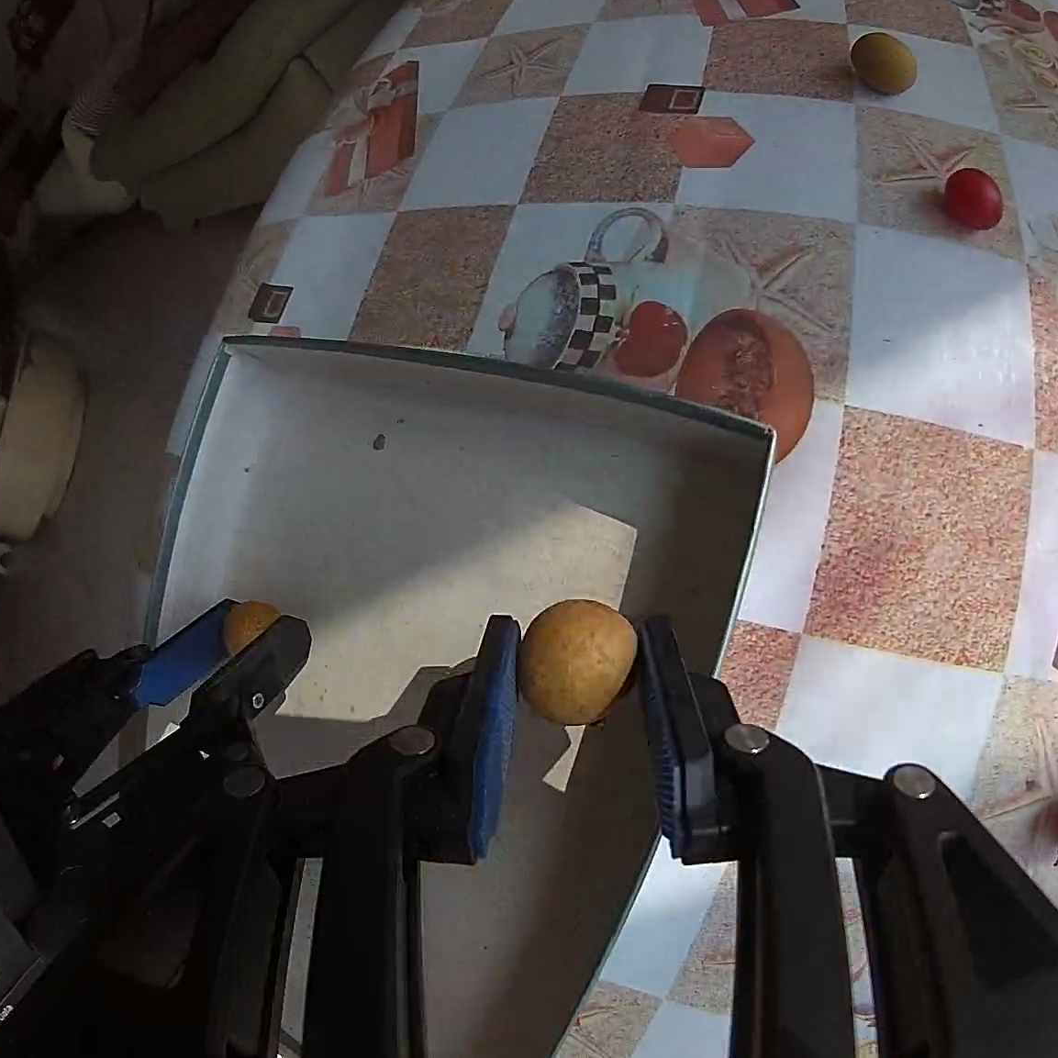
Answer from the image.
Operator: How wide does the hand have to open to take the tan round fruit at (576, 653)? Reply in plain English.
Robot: The estimated width of the tan round fruit at (576, 653) is 2.2 centimeters.
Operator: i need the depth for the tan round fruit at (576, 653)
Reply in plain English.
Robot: The camera is separated from the tan round fruit at (576, 653) by 10.6 centimeters.
